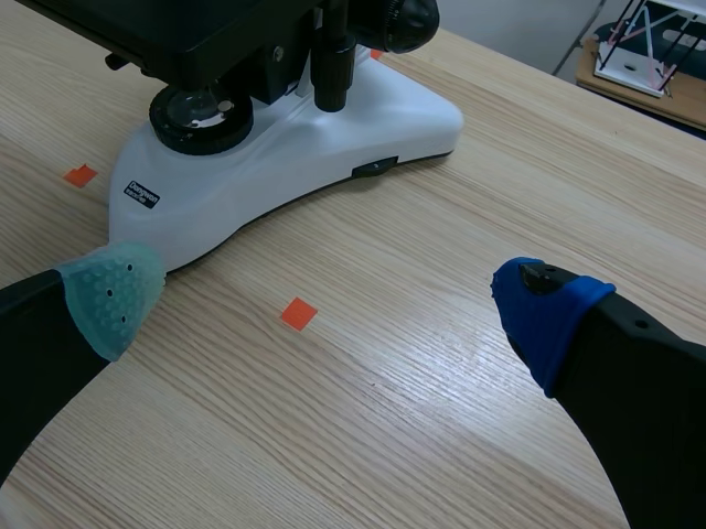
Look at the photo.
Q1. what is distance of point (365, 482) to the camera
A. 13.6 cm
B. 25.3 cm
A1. B

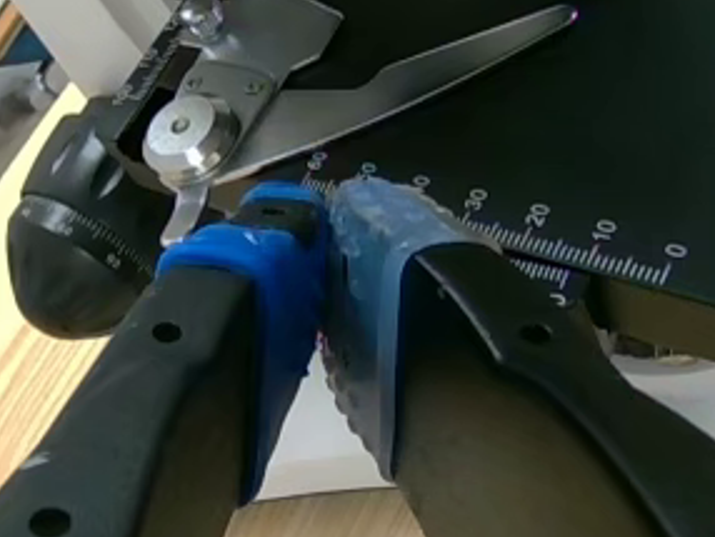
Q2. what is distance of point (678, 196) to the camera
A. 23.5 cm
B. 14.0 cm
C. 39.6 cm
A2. B

